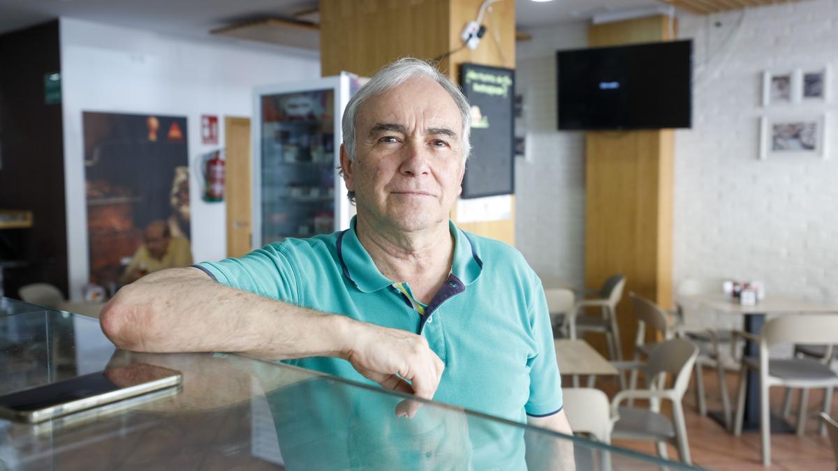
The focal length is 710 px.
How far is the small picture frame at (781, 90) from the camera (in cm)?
569.9
